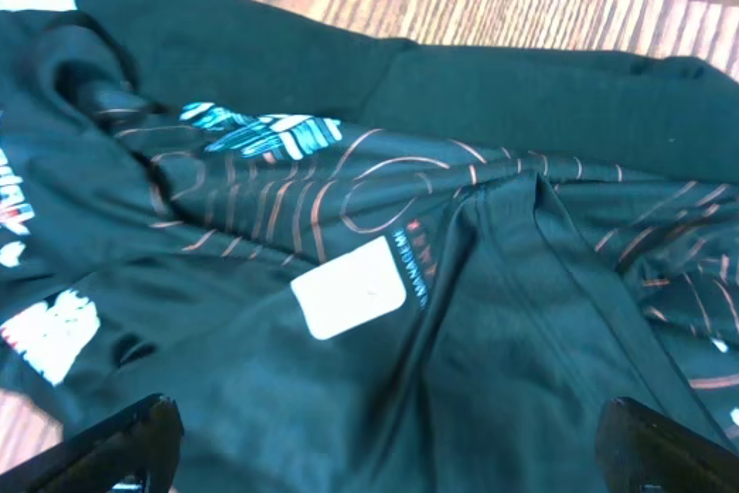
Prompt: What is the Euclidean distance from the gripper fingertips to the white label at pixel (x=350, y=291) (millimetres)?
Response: 79 millimetres

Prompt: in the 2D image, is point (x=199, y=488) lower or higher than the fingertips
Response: lower

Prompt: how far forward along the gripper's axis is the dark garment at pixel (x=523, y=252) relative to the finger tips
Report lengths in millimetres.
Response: 75 millimetres

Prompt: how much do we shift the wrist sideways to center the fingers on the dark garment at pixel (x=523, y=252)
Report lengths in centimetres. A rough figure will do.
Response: right: 5 centimetres

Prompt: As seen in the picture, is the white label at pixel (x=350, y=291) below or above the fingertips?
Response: above

